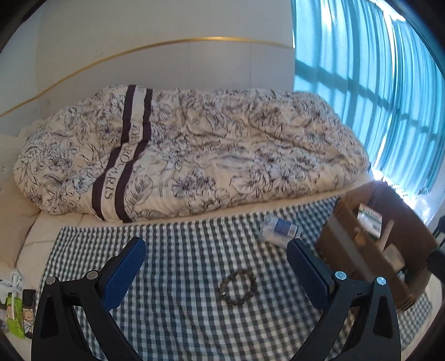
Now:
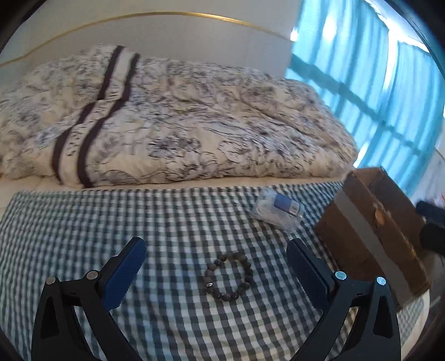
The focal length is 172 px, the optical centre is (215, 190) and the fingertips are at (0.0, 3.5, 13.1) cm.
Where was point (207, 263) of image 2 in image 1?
[222, 277]
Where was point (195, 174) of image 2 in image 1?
[212, 207]
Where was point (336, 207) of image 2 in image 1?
[329, 228]
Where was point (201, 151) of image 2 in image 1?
[216, 188]
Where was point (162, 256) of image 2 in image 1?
[189, 274]
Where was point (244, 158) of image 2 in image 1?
[253, 189]
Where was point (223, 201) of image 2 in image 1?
[236, 228]
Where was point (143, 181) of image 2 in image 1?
[172, 215]
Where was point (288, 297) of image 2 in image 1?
[288, 302]
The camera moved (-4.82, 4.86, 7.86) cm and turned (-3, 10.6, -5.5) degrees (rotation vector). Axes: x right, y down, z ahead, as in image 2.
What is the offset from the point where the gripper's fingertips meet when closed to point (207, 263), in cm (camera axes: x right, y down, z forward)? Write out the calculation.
In image 1: (222, 277)
Lens distortion: small
Corrected for the turn = (222, 277) rotated by (3, -10.6, 5.5) degrees = (182, 266)
Disparity in x = 182 - 207 = -25 px
Pixels from centre = 182 - 215 = -33 px
Depth = (focal length · move right - pixels from centre · move ahead) / disparity = (172 · (-4.82) - (-33) · 7.86) / (-25) = (-829.04 - (-259.38)) / (-25) = -569.66 / (-25) = 22.8 cm
Right of the camera ≈ -1.2 cm
Down from the camera ≈ 10.3 cm
From the fingertips = (right, down, depth) - fingertips = (-1.2, 10.3, 22.8) - (0.0, 3.5, 13.1) = (-1.2, 6.8, 9.7) cm
Between the fingers? no
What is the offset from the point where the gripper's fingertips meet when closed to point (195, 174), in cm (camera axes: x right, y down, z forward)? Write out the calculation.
In image 1: (212, 207)
Lens distortion: small
Corrected for the turn = (212, 207) rotated by (3, -10.6, 5.5) degrees = (179, 196)
Disparity in y = 196 - 174 = 22 px
Pixels from centre = 196 - 190 = 6 px
Depth = (focal length · move down - pixels from centre · move ahead) / disparity = (172 · 4.86 - 6 · 7.86) / 22 = (835.92 - 47.16) / 22 = 788.76 / 22 = 35.9 cm
Right of the camera = (x - centre x) · depth / focal length = (195 - 215) · 35.9 / 172 = -4.2 cm
Down from the camera = (y - centre y) · depth / focal length = (174 - 190) · 35.9 / 172 = -3.3 cm
From the fingertips = (right, down, depth) - fingertips = (-4.2, -3.3, 35.9) - (0.0, 3.5, 13.1) = (-4.2, -6.8, 22.8) cm
Between the fingers? no
